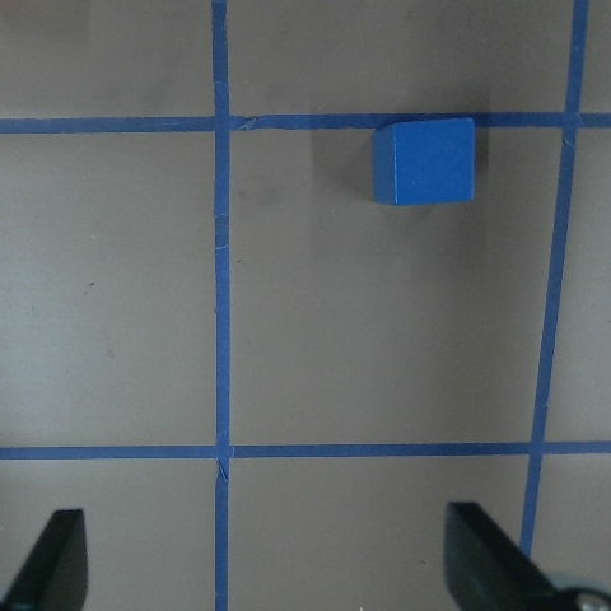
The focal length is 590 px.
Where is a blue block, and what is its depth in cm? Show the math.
Pixel: (423, 158)
Endpoints: (374, 161), (474, 161)
Span in the image = 474 - 374 = 100 px
True span ≈ 6.1 cm
Distance = focal length * true span / span in the image = 590 * 6.1 / 100 = 36.0 cm
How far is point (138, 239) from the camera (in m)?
0.42
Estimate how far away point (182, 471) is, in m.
0.45
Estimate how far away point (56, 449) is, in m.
0.45
